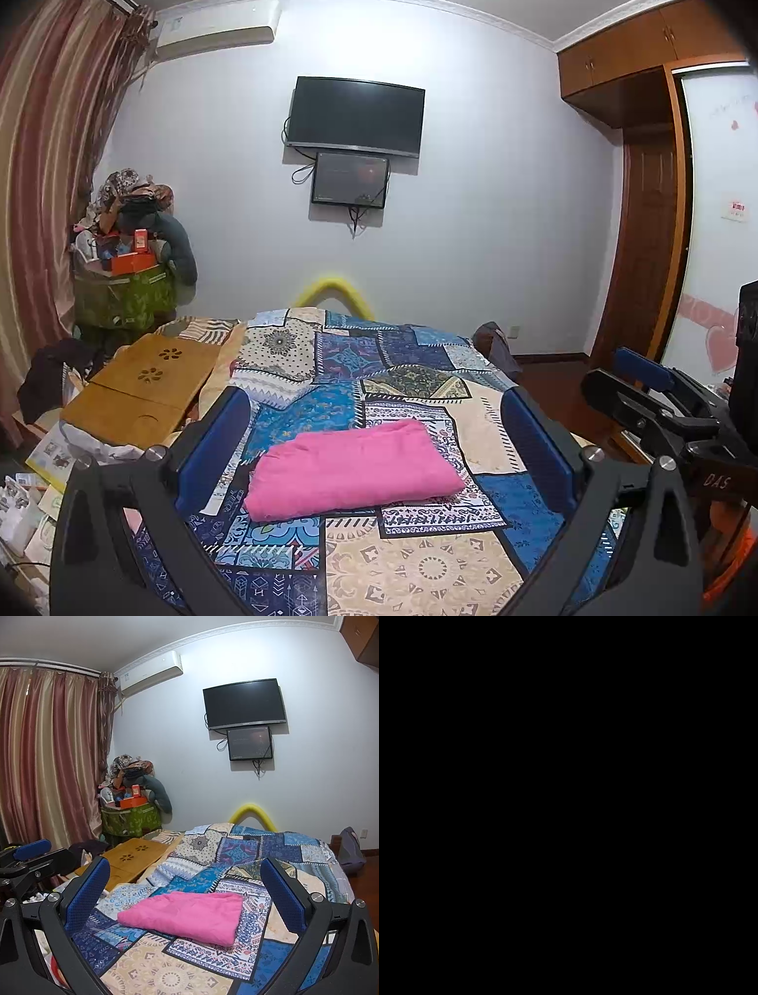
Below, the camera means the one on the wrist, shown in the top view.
From the camera's point of view, how much farther is the spot at pixel column 538, row 284 than the folded cloth located at column 355, row 471? Answer in meters. A rough figure will do. Number only.
1.6
Check whether the spot at pixel column 224, row 241 lies at a greater depth than the lap desk located at column 144, row 394.
yes
In three-dimensional space, how far apart are the television located at column 355, row 117 and the lap desk located at column 144, row 394? Answer in meters. A rough figure will do. Number only.
1.6
Which one's further back, the television located at column 355, row 117 or the spot at pixel column 486, row 244?
spot at pixel column 486, row 244
I'd like to know the distance between the spot at pixel column 336, row 70 and the folded cloth located at column 355, row 471. Answer in meters. A rough figure will do. Number only.
1.9
Tell me the distance between the spot at pixel column 224, row 241 and the wall located at column 498, row 208. Answer in meters. A rough figure will do. Number only.
1.7
Measure how far the spot at pixel column 364, row 226 and the spot at pixel column 357, row 43 are from each other. Answer in meters. A rough figure will do. Number only.
1.2
Where along the depth axis is the spot at pixel column 336, row 70, counting from the camera? Answer in meters. A rough figure will do. Number only.
1.4
